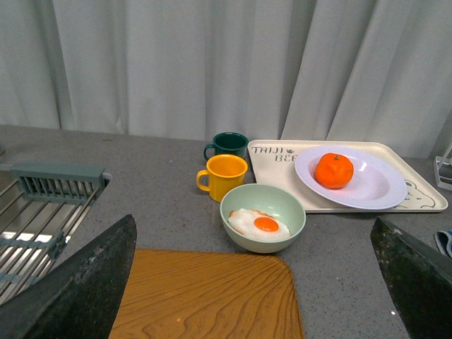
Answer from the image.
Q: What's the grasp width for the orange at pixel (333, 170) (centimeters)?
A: 7.4 centimeters.
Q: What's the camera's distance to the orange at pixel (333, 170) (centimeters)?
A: 56.7 centimeters.
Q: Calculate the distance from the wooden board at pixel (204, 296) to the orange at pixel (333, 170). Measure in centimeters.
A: 35.8 centimeters.
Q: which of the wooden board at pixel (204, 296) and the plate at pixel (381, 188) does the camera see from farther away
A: The plate.
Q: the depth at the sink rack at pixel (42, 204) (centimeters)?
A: 61.2 centimeters.
